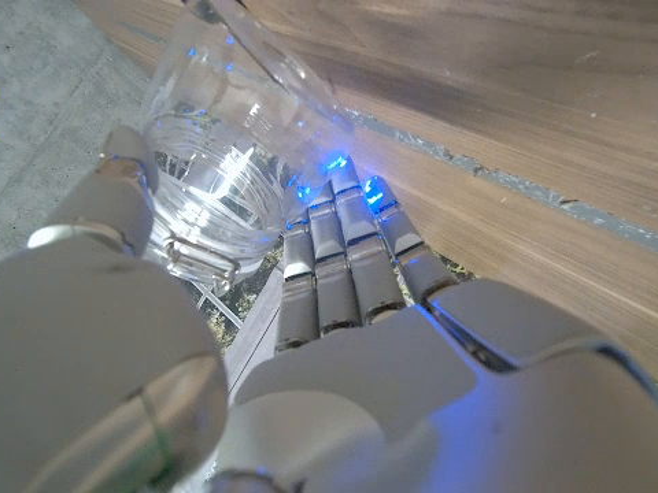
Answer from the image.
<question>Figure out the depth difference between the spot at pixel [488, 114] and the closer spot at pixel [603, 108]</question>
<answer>Roughly 0.04 m.</answer>
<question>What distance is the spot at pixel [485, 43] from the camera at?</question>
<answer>I'd estimate 0.15 m.</answer>
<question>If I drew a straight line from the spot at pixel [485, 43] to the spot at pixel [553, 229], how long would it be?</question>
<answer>Best guess: 0.15 m.</answer>
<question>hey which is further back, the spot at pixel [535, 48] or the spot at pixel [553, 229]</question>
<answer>The spot at pixel [553, 229] is farther.</answer>
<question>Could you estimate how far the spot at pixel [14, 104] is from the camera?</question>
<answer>Looks like 0.67 m.</answer>
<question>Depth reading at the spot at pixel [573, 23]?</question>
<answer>That's 0.12 m.</answer>
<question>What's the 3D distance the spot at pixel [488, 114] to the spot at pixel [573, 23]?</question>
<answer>roughly 0.06 m</answer>
